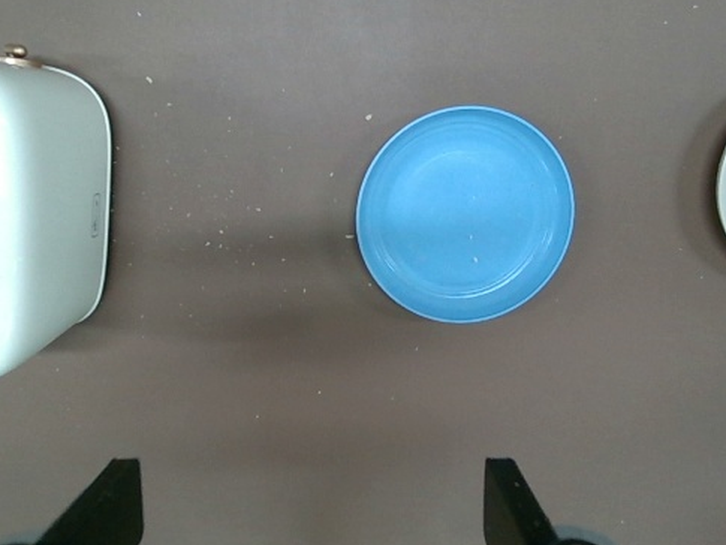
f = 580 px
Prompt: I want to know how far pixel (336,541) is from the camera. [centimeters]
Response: About 64.0cm.

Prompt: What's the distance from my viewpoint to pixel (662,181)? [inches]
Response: About 21.8in.

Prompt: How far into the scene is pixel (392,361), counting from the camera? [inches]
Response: Around 23.1in.

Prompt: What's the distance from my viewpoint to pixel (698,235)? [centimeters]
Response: The camera is 56.9cm from pixel (698,235).

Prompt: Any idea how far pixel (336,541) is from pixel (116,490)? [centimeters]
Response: The distance is about 56.0cm.

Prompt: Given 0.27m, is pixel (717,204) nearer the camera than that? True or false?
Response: False

